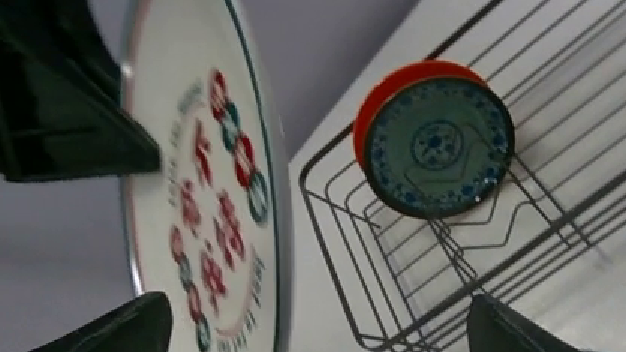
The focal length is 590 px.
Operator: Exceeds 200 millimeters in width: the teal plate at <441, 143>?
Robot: no
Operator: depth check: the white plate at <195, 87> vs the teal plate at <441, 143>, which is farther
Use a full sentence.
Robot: Of the white plate at <195, 87> and the teal plate at <441, 143>, the more distant from the viewpoint is the teal plate.
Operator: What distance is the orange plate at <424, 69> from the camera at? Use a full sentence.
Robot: The z-distance from the camera to the orange plate at <424, 69> is 54.7 centimeters.
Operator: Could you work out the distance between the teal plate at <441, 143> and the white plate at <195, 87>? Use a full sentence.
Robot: Measured point to point, the teal plate at <441, 143> and the white plate at <195, 87> are 39.3 centimeters apart.
